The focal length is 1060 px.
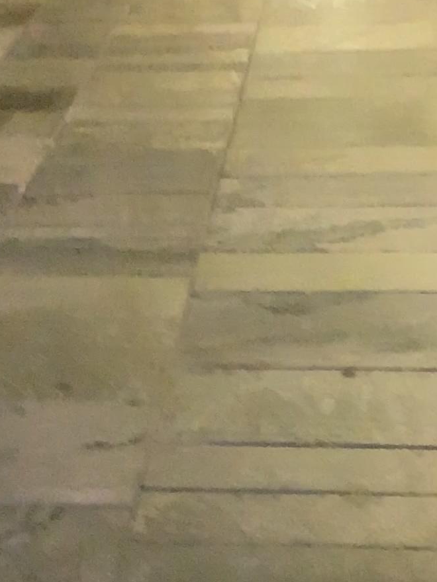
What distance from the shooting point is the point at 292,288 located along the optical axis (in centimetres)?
205

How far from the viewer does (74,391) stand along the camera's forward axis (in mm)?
1810

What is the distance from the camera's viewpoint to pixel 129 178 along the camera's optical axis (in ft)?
8.21

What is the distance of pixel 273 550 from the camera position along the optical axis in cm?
147

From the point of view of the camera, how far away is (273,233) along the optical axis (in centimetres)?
224

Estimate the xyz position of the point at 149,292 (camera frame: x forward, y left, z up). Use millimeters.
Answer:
(2068, 134, -4)

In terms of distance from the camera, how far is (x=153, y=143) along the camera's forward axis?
105 inches

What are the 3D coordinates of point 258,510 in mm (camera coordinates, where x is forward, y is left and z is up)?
(1541, -58, -322)

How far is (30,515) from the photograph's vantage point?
1564 millimetres

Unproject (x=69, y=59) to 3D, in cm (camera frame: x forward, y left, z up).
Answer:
(322, 44, 69)

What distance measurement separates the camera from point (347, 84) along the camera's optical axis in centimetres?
292

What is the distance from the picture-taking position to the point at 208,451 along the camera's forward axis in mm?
1661
